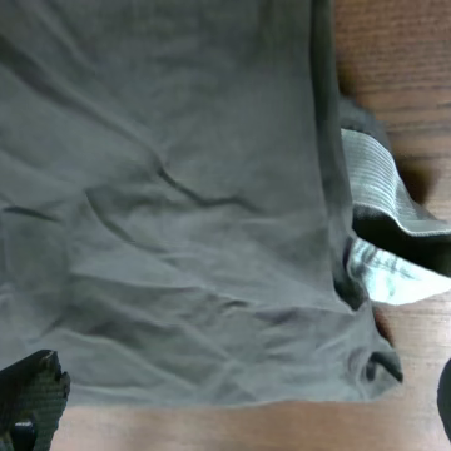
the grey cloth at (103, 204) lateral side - left
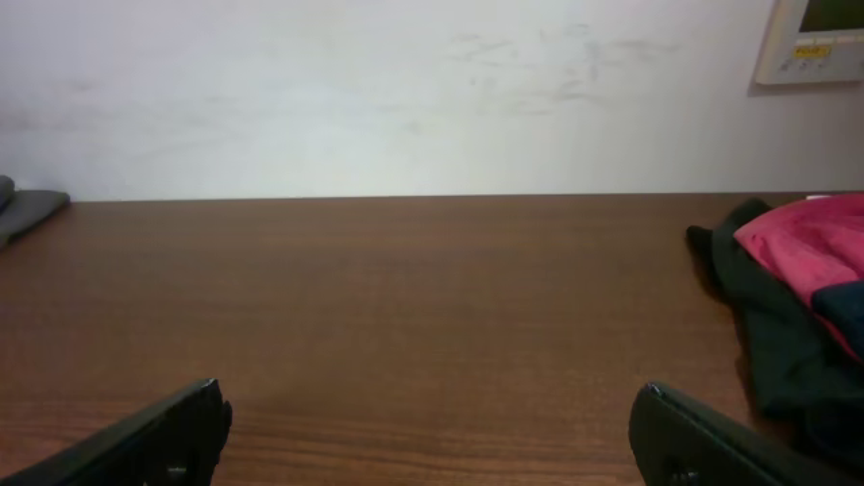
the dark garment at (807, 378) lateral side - right
